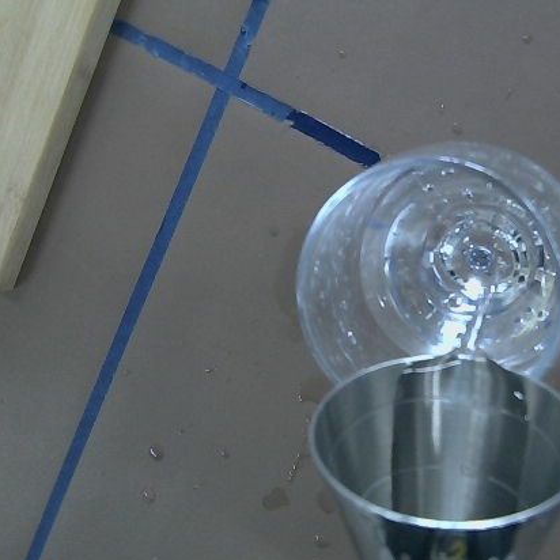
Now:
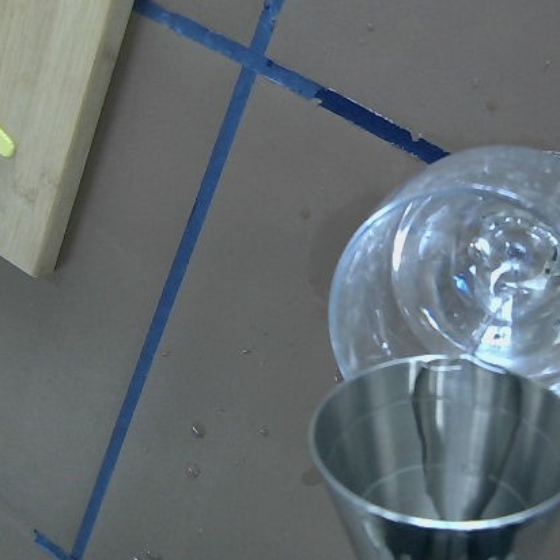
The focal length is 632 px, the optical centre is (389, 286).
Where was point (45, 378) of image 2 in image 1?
out of view
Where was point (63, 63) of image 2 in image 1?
[37, 79]
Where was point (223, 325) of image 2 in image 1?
[187, 344]
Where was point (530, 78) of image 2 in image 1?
[494, 104]
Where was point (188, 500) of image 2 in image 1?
[142, 528]
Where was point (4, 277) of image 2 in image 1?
out of view
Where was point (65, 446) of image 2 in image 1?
[16, 471]
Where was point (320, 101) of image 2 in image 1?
[291, 123]
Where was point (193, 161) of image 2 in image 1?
[164, 178]
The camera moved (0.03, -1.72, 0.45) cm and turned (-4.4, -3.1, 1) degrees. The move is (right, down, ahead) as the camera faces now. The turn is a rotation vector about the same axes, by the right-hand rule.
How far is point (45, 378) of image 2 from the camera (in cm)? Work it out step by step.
Match in image 1: out of view, so can't triangulate
Estimated depth ≈ 45.2 cm
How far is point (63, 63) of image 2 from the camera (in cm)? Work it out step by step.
Match in image 1: (37, 79)
Lens distortion: small
Corrected for the turn = (37, 79) rotated by (4.4, 3.1, -1) degrees = (68, 37)
Shift in y = 37 - 63 = -26 px
Pixels from centre = 37 - 286 = -249 px
Depth = (focal length × move down - pixels from centre × move ahead) / shift = (632 × (-1.72) - (-249) × 0.45) / (-26) = (-1087.04 - (-112.05)) / (-26) = -974.99 / (-26) = 37.5 cm
